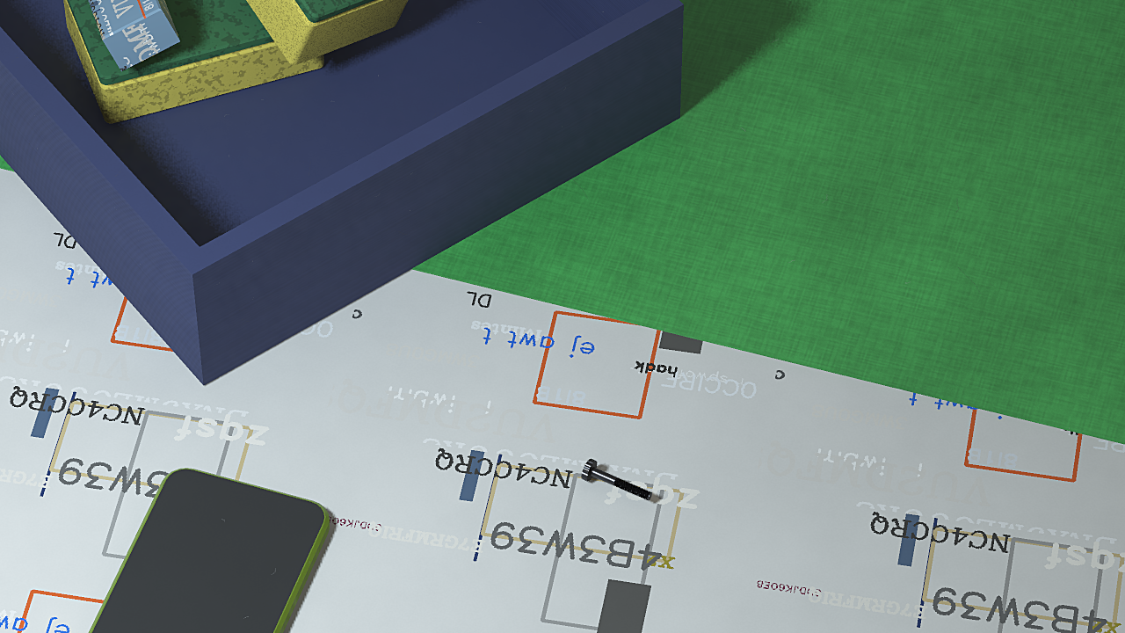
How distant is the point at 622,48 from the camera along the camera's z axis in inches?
76.57

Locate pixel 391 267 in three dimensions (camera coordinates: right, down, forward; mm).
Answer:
(-75, -21, 1943)

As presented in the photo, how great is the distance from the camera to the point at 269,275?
1889mm

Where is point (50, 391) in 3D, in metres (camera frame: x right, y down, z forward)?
(-0.221, 0.032, 1.911)

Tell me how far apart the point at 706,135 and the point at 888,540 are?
0.237m

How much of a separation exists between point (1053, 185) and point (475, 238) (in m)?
0.261

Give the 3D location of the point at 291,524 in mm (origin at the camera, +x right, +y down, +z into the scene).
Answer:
(-114, 87, 1856)

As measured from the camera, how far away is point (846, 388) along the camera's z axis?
191.3cm

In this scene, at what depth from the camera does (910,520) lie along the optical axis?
1868 millimetres

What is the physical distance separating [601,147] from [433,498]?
202 millimetres

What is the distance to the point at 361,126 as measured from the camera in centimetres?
200.3

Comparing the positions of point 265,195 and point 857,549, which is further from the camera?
point 265,195

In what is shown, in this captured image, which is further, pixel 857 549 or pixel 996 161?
pixel 996 161

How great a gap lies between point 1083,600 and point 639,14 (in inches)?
12.93

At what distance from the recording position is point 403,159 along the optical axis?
1.895 meters

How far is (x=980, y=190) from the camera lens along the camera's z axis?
6.505ft

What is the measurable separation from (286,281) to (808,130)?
0.262 meters

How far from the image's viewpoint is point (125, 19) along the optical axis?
1.950 metres

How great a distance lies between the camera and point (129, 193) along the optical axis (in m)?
1.882

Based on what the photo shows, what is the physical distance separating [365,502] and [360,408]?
5.1 cm
